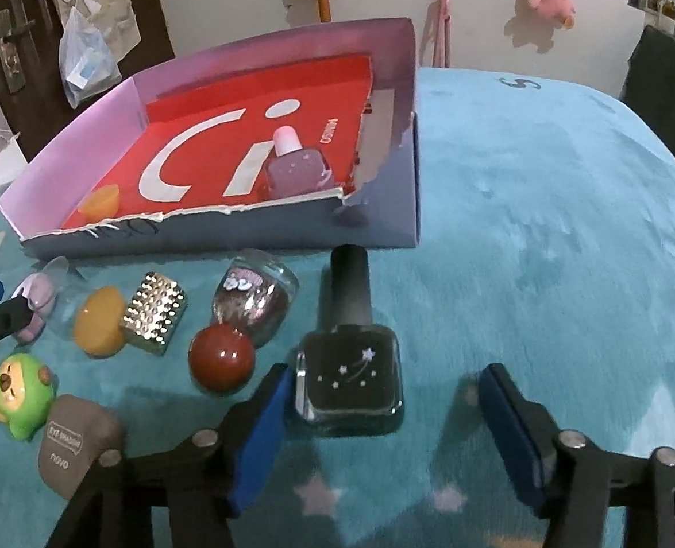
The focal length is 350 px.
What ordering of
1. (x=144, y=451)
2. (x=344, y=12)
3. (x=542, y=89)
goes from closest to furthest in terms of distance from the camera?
(x=144, y=451) → (x=542, y=89) → (x=344, y=12)

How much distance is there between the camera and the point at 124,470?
0.063 metres

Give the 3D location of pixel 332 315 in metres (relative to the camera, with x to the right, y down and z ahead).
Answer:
(-0.002, 0.015, 0.128)

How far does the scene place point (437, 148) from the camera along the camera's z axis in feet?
0.703

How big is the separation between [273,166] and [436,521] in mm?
184

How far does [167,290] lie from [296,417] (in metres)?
0.080

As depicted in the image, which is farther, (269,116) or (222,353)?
(269,116)

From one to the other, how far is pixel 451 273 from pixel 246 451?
112 mm

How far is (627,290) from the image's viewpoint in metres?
0.123

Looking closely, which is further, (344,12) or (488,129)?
(344,12)

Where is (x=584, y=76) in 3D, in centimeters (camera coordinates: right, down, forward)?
(88.9, -75.8, 92.0)

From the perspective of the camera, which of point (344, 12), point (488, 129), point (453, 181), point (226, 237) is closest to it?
point (226, 237)

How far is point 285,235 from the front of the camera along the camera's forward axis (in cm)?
16.1

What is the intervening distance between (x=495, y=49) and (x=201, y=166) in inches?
46.88

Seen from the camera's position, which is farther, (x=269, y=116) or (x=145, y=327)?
(x=269, y=116)

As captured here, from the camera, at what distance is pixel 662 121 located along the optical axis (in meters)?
0.704

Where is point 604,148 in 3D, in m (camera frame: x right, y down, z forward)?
(0.196, -0.097, 0.196)

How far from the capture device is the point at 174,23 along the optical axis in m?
1.039

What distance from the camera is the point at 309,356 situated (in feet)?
0.377

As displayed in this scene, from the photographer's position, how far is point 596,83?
3.027 feet

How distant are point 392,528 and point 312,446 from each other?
0.039 meters

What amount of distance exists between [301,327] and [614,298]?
14.1 cm

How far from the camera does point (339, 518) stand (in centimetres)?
9.5
